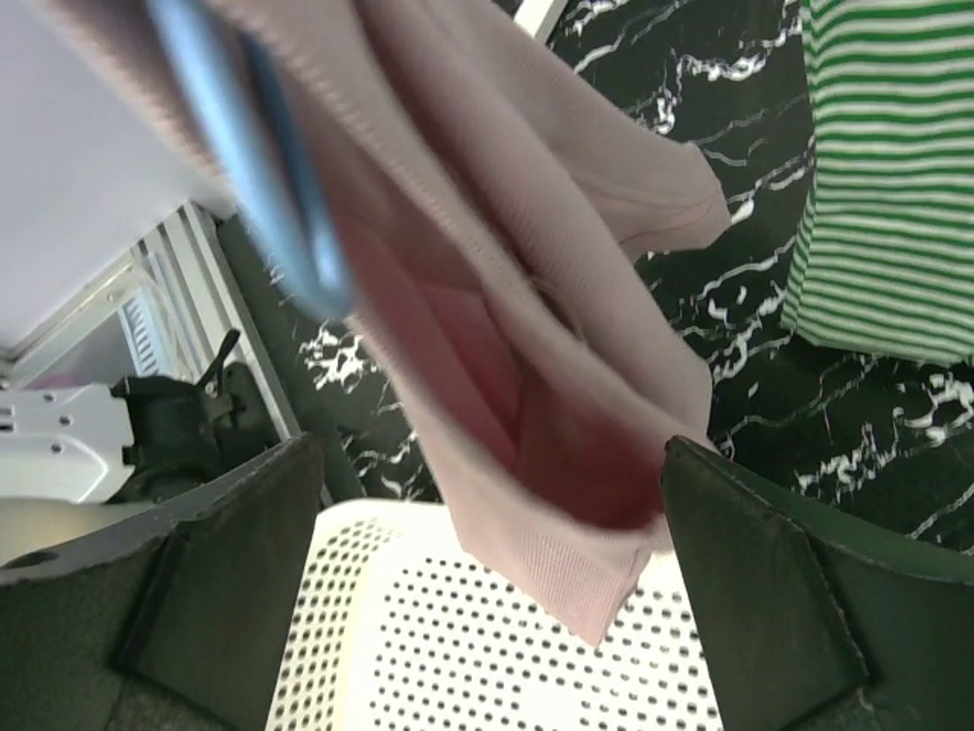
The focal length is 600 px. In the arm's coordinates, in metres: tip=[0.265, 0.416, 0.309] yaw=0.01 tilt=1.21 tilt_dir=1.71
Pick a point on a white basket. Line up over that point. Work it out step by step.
White basket: at (411, 638)
Spot straight below the gripper: (628, 524)
Error right in the picture: about -0.164 m
Error up in the picture: about -0.078 m
Picture right, in the arm's axes = (cos(yaw), sin(yaw)) = (cos(0.01), sin(0.01)) = (1.000, 0.010)
Picture up, in the arm's axes = (-sin(yaw), cos(yaw)) = (-0.010, 1.000)
Move = error right * picture right + error up * picture up = -0.164 * (1.000, 0.010) + (-0.078) * (-0.010, 1.000) = (-0.163, -0.080) m
New position = tip + move = (0.265, 0.416) + (-0.163, -0.080) = (0.102, 0.336) m
Distance to move = sqrt((-0.163)^2 + (-0.080)^2) = 0.182 m
Lined up before the move (within 0.02 m)? 0.182 >= 0.02, so no
